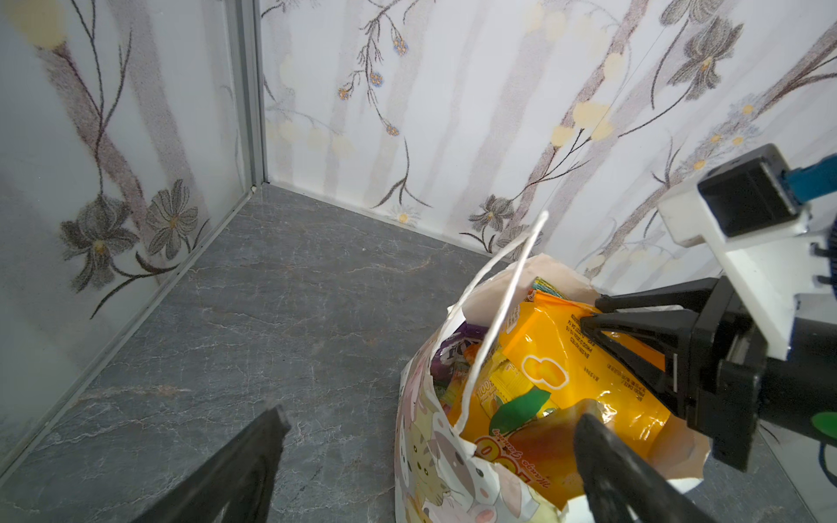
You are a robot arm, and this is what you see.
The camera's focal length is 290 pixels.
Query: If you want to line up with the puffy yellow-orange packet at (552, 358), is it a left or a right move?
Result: right
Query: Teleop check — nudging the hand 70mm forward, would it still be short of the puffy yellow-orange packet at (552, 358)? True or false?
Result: true
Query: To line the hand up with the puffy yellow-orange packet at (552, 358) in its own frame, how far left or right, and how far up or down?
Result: right 106mm, down 90mm
